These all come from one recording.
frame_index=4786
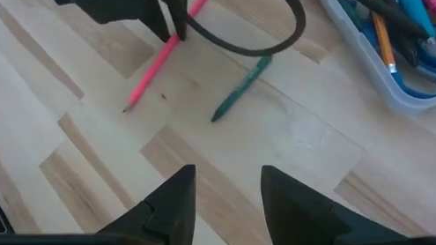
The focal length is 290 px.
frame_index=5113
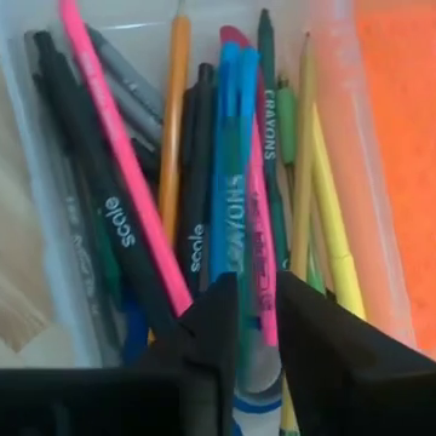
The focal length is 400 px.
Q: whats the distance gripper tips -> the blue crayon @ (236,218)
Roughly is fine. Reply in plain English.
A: The gap from the gripper tips to the blue crayon @ (236,218) is around 5 cm.
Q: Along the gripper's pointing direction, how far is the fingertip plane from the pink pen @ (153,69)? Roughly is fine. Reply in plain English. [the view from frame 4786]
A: Looking down the gripper's axis, the fingertips are behind the pink pen @ (153,69) by 22 cm.
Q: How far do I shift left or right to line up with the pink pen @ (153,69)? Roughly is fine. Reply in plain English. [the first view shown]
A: The lateral shift required before the jaws line up with the pink pen @ (153,69) is 6 cm to the left.
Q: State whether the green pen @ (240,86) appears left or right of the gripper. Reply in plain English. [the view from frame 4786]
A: To grasp the green pen @ (240,86), the jaws have to slide right.
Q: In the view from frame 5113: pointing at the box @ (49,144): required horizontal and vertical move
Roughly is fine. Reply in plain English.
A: Aiming the tool tip at the box @ (49,144) without moving forward requires 7 cm to the left and 3 cm up.
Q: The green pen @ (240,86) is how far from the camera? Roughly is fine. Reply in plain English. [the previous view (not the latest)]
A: The z-distance from the camera to the green pen @ (240,86) is 28 cm.
